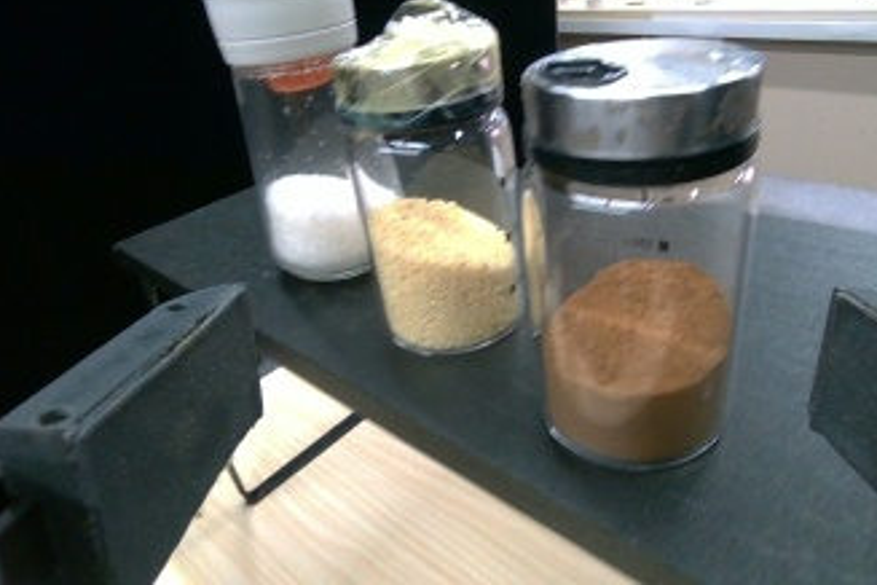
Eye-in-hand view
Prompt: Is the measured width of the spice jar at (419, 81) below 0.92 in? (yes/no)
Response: No

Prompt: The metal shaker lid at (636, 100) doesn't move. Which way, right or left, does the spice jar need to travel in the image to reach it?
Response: Right

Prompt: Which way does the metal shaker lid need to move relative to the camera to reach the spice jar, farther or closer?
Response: Farther

